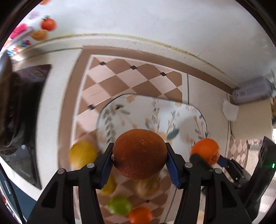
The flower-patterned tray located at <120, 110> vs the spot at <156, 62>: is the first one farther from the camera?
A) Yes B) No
B) No

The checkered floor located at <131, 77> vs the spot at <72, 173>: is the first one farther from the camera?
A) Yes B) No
A) Yes

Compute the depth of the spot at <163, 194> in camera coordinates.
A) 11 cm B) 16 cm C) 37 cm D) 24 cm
D) 24 cm

